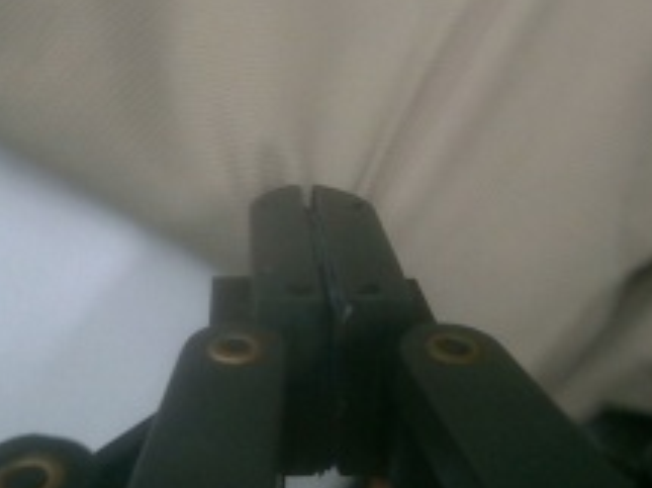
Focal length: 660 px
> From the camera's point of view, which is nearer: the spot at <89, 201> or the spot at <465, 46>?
The spot at <89, 201>, I think.
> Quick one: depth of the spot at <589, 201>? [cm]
Estimated at 12.4cm.
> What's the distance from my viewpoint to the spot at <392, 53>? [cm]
It's roughly 11.9cm from the lens.
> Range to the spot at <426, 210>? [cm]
Maybe 11.2cm.
